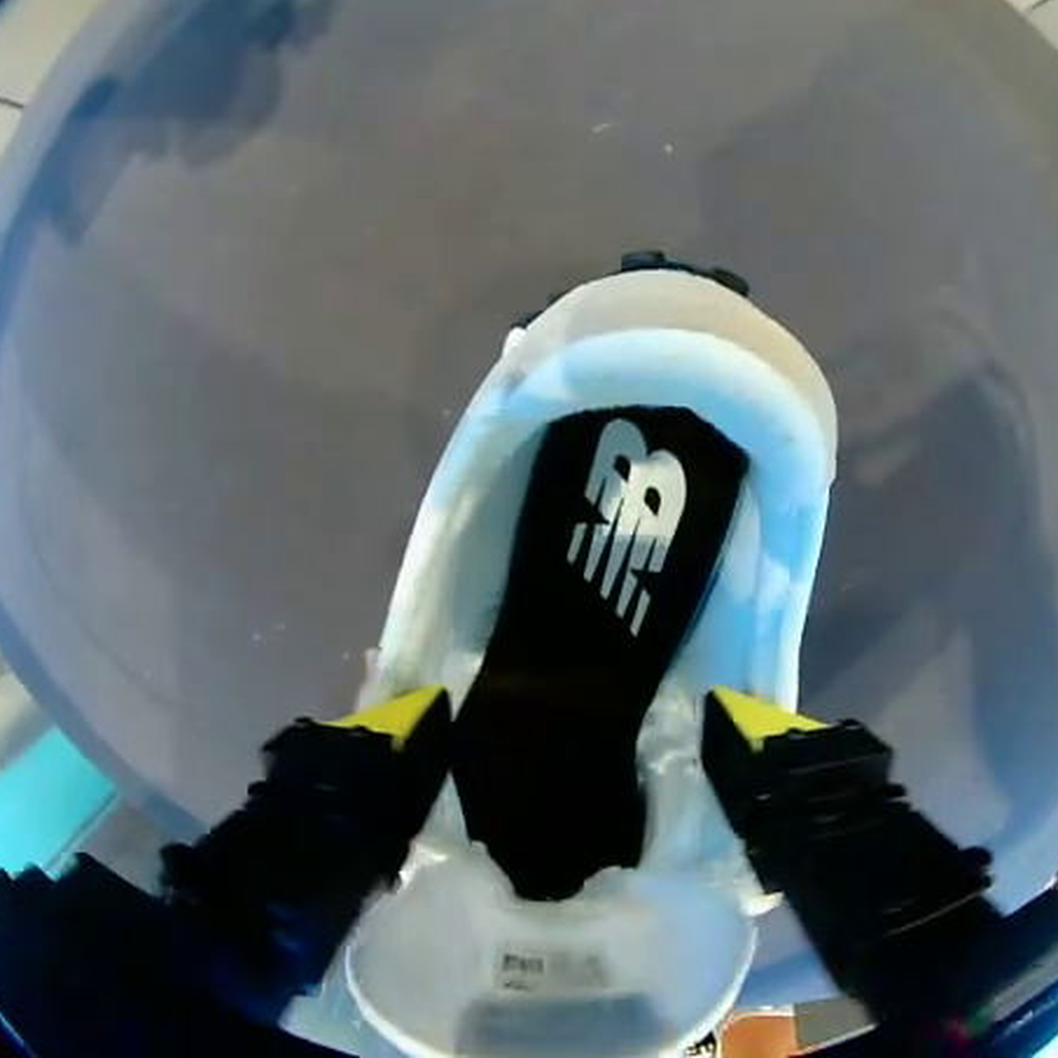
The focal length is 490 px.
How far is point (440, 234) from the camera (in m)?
0.16
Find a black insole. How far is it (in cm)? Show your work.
Pixel: (631, 496)
Edges: (498, 624), (664, 669)
Span in pixels = √((664 - 498)² + (669 - 624)²) = 172 px
True span ≈ 5.2 cm
Depth = focal length × true span / span in pixels = 490 × 5.2 / 172 = 14.8 cm
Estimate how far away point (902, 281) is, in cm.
16.0
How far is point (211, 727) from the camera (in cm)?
20.3
